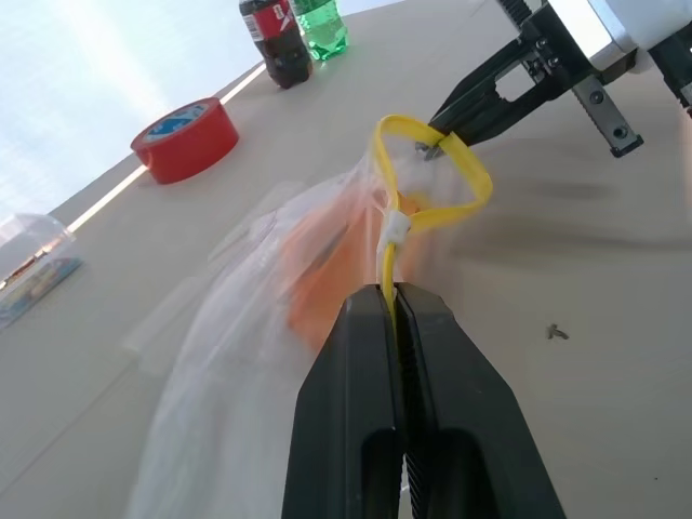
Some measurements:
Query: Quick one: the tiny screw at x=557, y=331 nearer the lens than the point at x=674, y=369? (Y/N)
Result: N
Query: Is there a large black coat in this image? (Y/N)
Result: N
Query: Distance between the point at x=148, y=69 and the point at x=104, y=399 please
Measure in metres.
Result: 0.738
